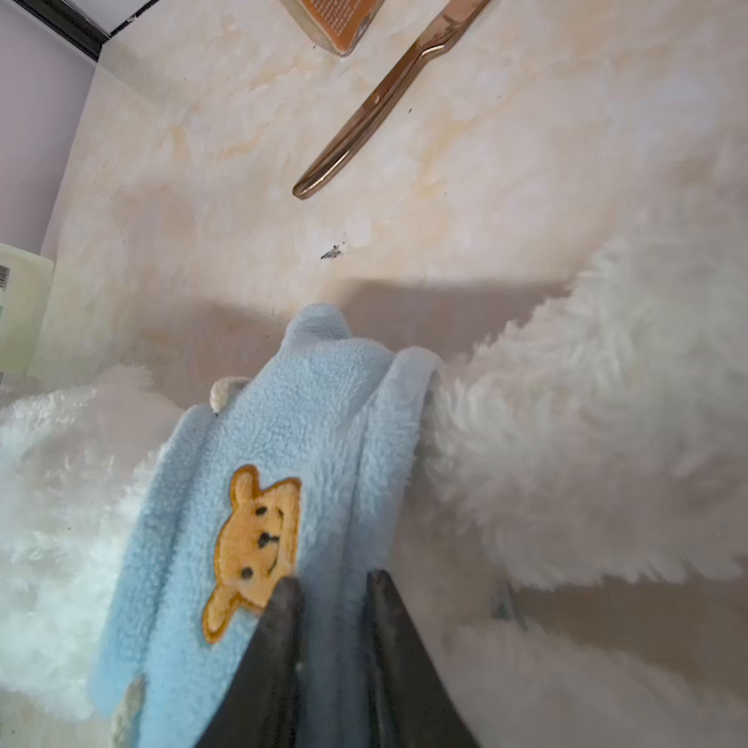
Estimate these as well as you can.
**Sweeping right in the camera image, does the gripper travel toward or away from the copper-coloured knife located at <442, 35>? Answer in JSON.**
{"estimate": "toward"}

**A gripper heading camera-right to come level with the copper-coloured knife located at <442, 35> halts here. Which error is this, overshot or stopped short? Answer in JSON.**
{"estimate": "stopped short"}

